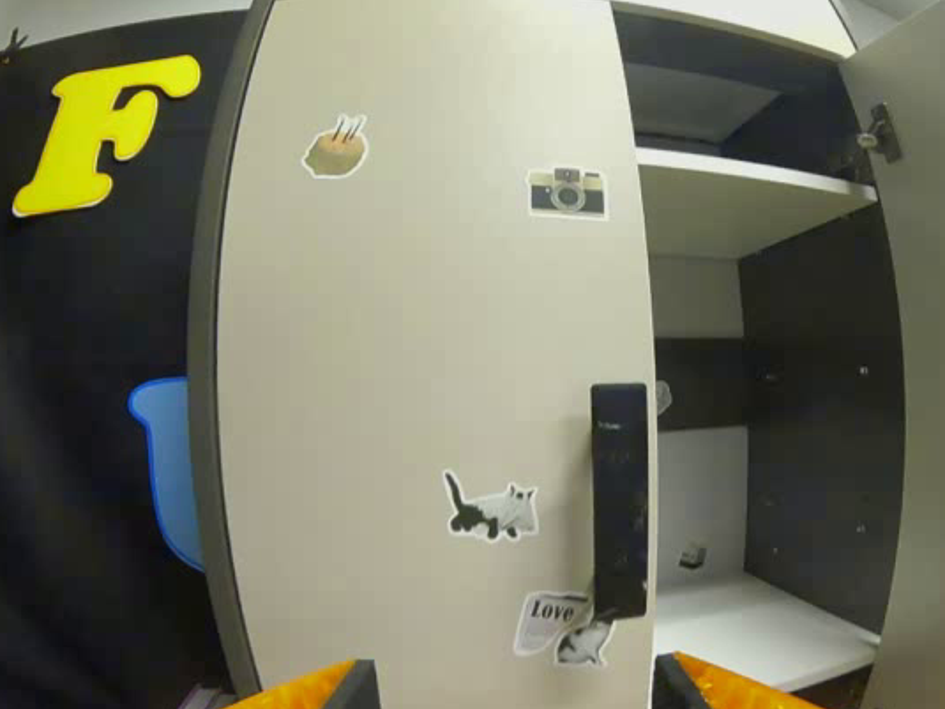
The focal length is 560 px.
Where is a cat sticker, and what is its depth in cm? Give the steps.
Position in the image: (495, 518)
Edge pixels: (451, 503), (536, 519)
Apparent size = √((536 - 451)² + (519 - 503)²) = 86 px
Actual size ≈ 5.0 cm
Distance from the camera = focal length × actual size / apparent size = 560 × 5.0 / 86 = 32.6 cm
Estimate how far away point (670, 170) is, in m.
0.383
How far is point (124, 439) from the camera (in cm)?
62.5
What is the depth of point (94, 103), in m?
0.589
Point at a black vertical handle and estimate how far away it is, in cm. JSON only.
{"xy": [622, 398], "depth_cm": 28.8}
